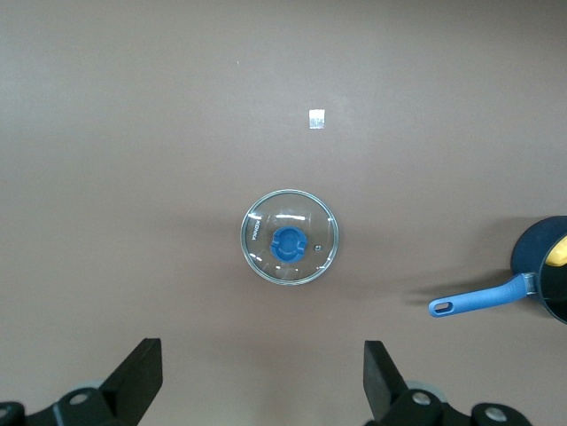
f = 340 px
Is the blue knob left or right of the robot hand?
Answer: Right
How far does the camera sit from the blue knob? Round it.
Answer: 0.57 m
